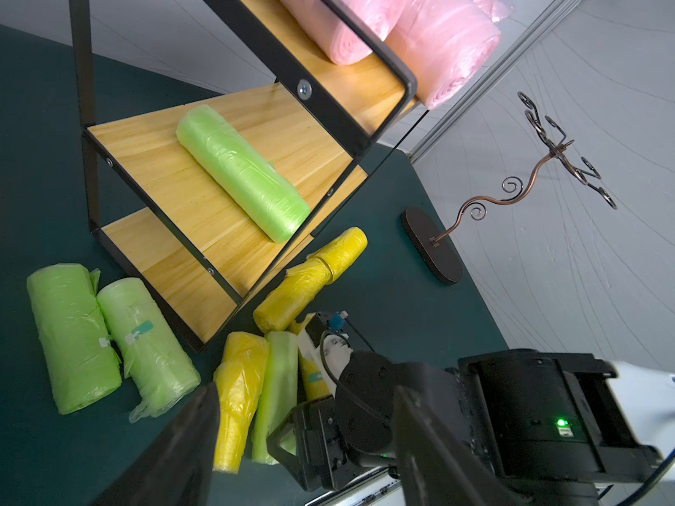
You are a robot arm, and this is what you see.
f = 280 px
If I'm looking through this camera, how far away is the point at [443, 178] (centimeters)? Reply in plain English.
From the lens, the point at [443, 178] is about 96.5 centimeters away.
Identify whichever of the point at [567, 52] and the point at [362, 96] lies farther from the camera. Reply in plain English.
In terms of distance to the camera, between the point at [567, 52] and the point at [362, 96] the larger belongs to the point at [567, 52].
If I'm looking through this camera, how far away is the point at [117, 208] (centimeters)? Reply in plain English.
From where the picture was taken, the point at [117, 208] is about 36.8 centimeters away.
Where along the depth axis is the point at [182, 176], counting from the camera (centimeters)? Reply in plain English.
The point at [182, 176] lies at roughly 25.4 centimeters from the camera.
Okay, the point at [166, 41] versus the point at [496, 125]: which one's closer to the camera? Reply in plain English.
Out of the point at [166, 41] and the point at [496, 125], closest to the camera is the point at [166, 41].
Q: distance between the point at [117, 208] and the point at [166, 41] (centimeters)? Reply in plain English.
Straight-line distance, the point at [117, 208] to the point at [166, 41]: 35.4 centimeters.
